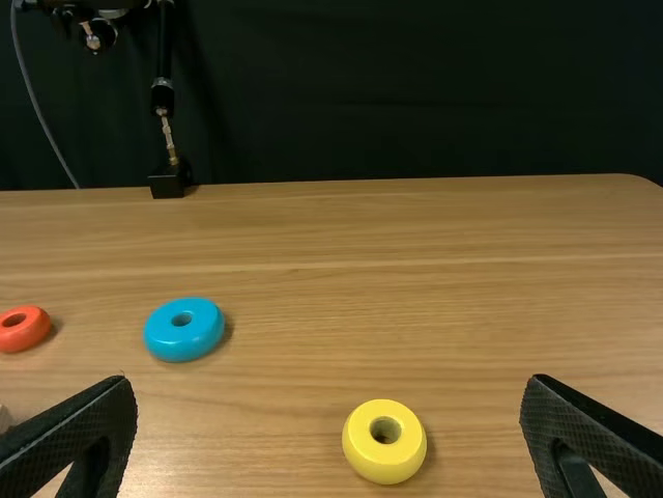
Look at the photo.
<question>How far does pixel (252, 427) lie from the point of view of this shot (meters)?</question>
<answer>0.261 m</answer>
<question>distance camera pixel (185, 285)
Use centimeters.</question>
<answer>39.8 cm</answer>
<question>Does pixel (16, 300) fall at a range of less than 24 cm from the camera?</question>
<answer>no</answer>
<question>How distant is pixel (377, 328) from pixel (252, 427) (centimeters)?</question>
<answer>12.9 cm</answer>
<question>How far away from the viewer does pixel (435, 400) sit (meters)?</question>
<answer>0.274 m</answer>
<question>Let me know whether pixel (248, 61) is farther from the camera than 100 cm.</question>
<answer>no</answer>
